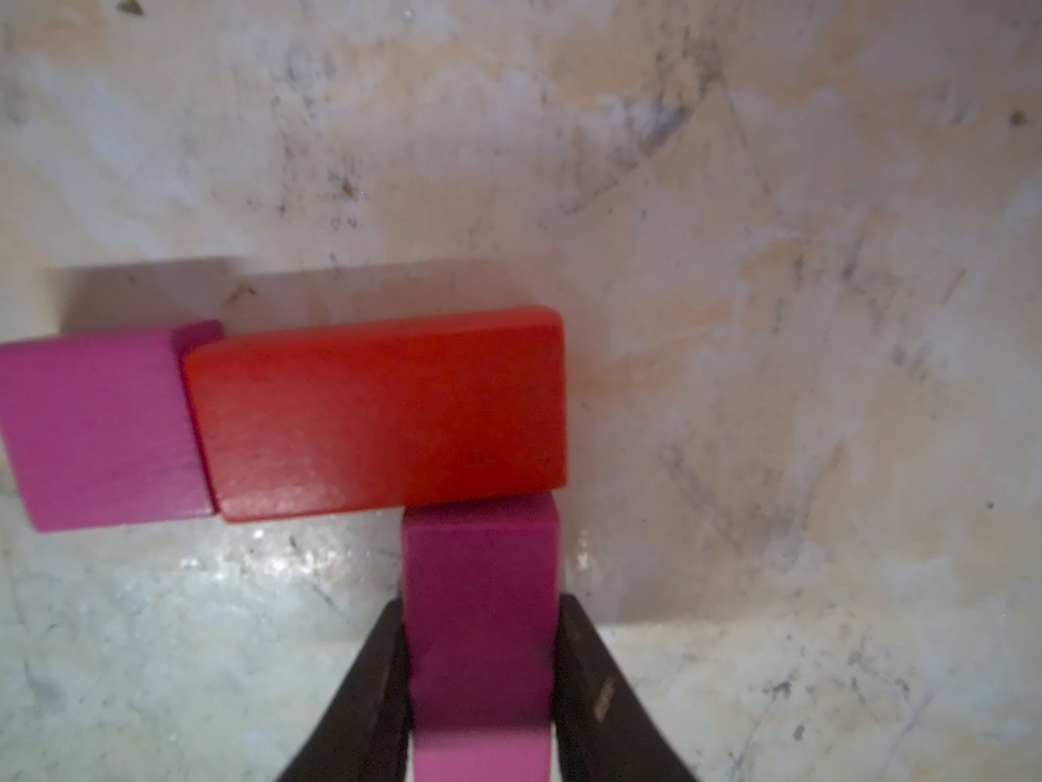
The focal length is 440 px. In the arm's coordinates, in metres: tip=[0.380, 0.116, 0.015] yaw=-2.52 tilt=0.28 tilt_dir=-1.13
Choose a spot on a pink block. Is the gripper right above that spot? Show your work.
Pink block: at (479, 549)
Going straight down, the gripper lands at: (477, 636)
Gap right in the image ≈ 0.000 m
Gap up in the image ≈ 0.026 m
Image right, in the arm's axes = (cos(yaw), sin(yaw)) = (cos(-2.52), sin(-2.52)) = (-0.813, -0.582)
Image up, in the arm's axes = (-sin(yaw), cos(yaw)) = (0.582, -0.813)
Move = gap right × image right + gap up × image up = 0.000 × (-0.813, -0.582) + 0.026 × (0.582, -0.813) = (0.015, -0.021) m
Target = tip + move = (0.380, 0.116) + (0.015, -0.021) = (0.395, 0.095) m
Length of the move = √(0.015² + (-0.021)²) = 0.026 m
Lined up (within 0.02 m)? 0.026 ≥ 0.02, so no
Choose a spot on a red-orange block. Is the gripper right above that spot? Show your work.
Red-orange block: at (414, 411)
Going straight down, the gripper lands at: (477, 636)
Gap right in the image ≈ -0.012 m
Gap up in the image ≈ 0.049 m
Image right, in the arm's axes = (cos(yaw), sin(yaw)) = (cos(-2.52), sin(-2.52)) = (-0.813, -0.582)
Image up, in the arm's axes = (-sin(yaw), cos(yaw)) = (0.582, -0.813)
Move = gap right × image right + gap up × image up = -0.012 × (-0.813, -0.582) + 0.049 × (0.582, -0.813) = (0.038, -0.033) m
Target = tip + move = (0.380, 0.116) + (0.038, -0.033) = (0.418, 0.083) m
Length of the move = √(0.038² + (-0.033)²) = 0.050 m
Lined up (within 0.02 m)? 0.050 ≥ 0.02, so no
